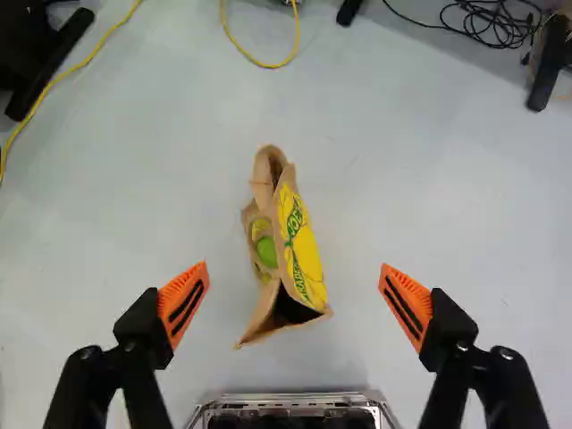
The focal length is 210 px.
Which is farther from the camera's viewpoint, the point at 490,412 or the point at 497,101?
the point at 497,101

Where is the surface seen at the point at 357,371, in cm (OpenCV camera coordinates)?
(21.2, 50.1, 71.6)

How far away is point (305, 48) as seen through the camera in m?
0.887

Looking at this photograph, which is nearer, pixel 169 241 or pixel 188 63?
pixel 169 241

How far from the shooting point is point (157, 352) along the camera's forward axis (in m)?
0.115

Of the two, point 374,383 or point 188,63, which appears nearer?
point 374,383

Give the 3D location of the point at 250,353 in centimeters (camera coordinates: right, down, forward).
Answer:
(-15.0, 44.2, 72.0)

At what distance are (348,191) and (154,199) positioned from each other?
722mm

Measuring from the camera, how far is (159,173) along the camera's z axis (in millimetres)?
805

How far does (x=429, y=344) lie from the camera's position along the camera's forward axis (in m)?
0.115

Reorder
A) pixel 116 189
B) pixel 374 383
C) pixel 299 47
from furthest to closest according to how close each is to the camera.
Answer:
pixel 299 47
pixel 116 189
pixel 374 383

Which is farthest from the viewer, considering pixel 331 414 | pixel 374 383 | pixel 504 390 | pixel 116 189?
pixel 116 189

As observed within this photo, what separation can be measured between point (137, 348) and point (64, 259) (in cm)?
100.2

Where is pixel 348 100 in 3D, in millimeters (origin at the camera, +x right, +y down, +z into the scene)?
(212, -489, 854)

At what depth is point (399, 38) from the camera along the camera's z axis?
0.901m

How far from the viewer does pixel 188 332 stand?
2.389 ft

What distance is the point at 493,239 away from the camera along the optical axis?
30.64 inches

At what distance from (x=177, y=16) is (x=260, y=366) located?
1.453 meters

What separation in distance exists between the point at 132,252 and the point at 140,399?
2.809 ft

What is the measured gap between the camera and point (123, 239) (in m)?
0.768

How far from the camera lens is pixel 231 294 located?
74.6 cm

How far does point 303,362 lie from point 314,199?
0.564 metres

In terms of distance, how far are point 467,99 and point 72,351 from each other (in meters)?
1.758
